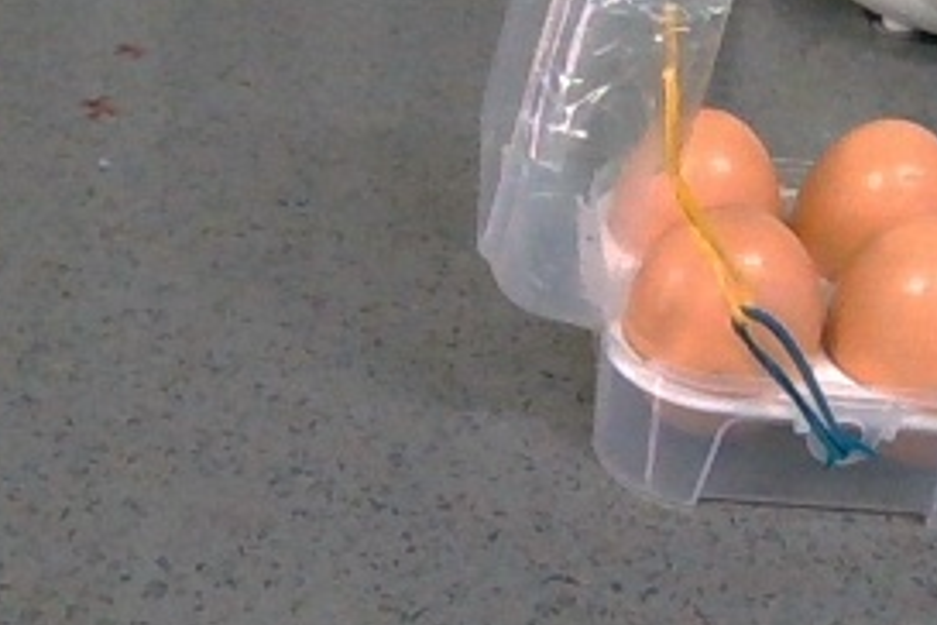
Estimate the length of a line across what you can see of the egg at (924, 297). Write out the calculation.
True size ≈ 3.9 cm
Endpoints: (924, 218), (924, 393)
Apparent size = 393 - 218 = 175 px
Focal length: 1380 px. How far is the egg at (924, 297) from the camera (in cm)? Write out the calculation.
Depth = focal length * true size / apparent size = 1380 * 3.9 / 175 = 30.8 cm
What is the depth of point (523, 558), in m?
0.292
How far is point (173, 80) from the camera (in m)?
0.484
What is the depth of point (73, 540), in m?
0.290
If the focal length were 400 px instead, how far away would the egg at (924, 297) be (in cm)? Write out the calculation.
Depth = focal length * true size / apparent size = 400 * 3.9 / 175 = 8.9 cm
